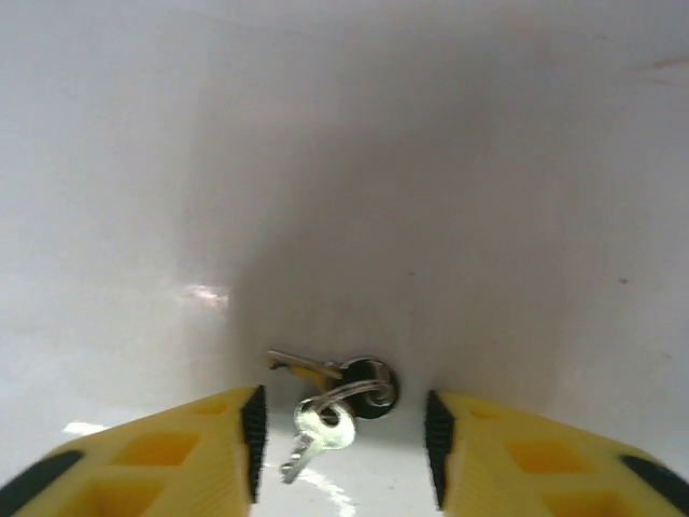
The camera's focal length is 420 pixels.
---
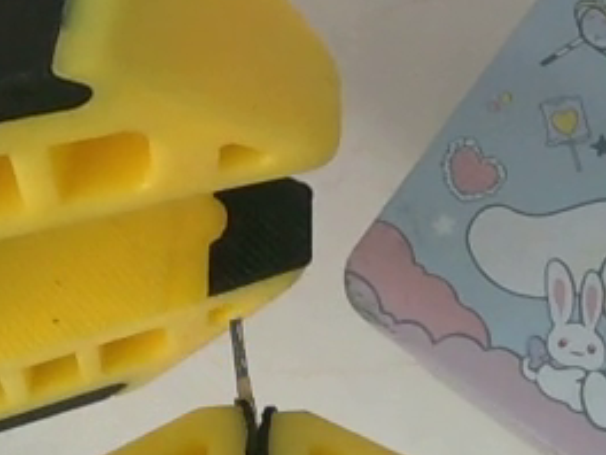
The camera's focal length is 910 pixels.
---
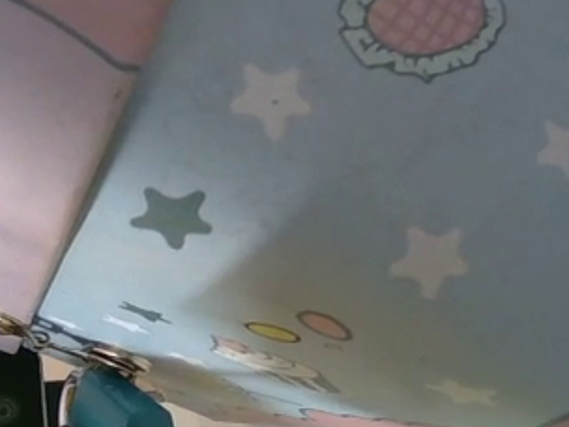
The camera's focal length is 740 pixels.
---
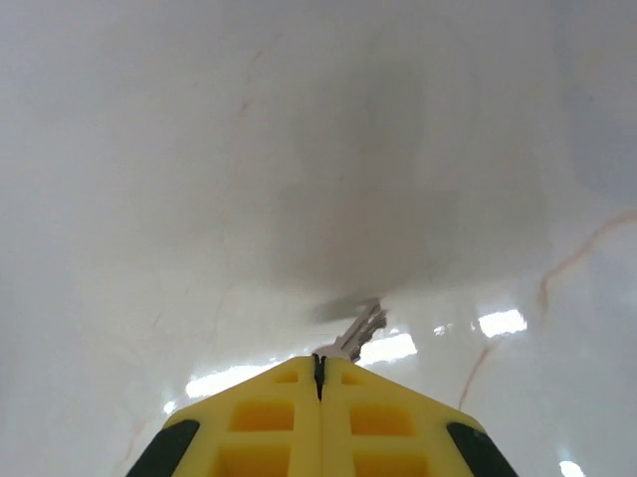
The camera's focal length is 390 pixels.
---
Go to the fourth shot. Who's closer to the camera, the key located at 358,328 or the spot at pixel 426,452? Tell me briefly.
The spot at pixel 426,452, I think.

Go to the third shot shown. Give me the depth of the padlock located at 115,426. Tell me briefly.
116 mm or so.

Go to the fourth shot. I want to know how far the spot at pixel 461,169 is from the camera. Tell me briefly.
Around 99 mm.

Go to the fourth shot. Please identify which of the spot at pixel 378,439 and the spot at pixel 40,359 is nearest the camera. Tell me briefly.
Going with the spot at pixel 378,439.

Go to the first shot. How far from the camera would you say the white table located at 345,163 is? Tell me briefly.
The white table located at 345,163 sits about 78 mm away.

